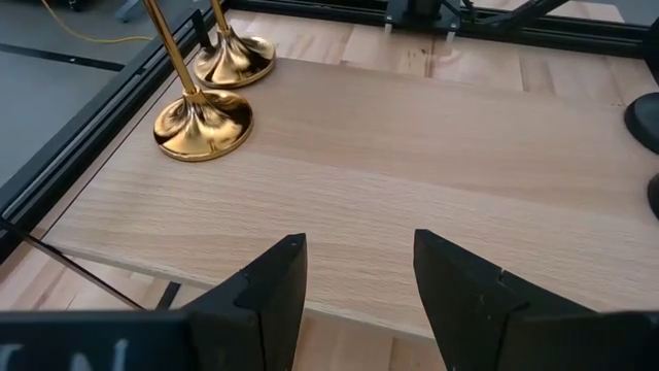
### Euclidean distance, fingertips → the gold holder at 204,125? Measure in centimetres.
That's about 15.2 centimetres.

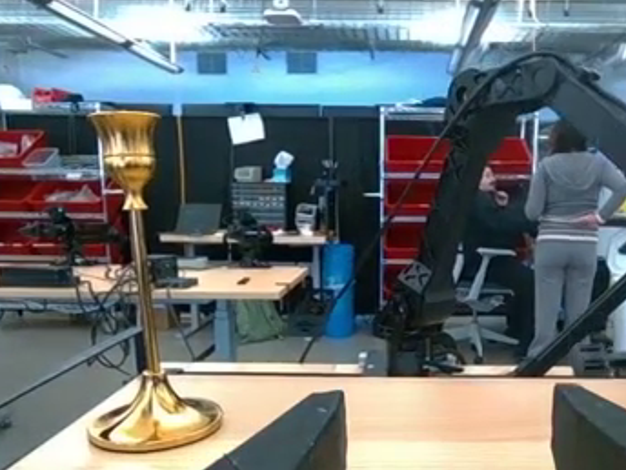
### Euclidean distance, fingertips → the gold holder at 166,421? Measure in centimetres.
That's about 23.1 centimetres.

